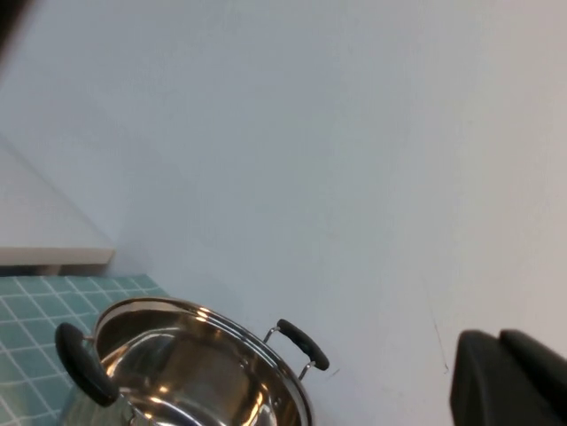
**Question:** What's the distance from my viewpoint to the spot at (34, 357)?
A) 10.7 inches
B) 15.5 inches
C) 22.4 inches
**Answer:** C) 22.4 inches

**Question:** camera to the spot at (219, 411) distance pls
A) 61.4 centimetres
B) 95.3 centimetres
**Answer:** A) 61.4 centimetres

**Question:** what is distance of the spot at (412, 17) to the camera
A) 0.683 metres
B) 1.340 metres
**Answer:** A) 0.683 metres

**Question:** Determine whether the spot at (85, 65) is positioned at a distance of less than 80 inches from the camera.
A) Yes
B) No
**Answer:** A) Yes

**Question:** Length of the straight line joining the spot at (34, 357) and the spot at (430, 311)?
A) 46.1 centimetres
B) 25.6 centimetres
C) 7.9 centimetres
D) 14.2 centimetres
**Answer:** A) 46.1 centimetres

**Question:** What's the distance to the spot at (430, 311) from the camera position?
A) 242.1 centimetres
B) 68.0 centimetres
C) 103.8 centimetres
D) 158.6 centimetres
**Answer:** B) 68.0 centimetres

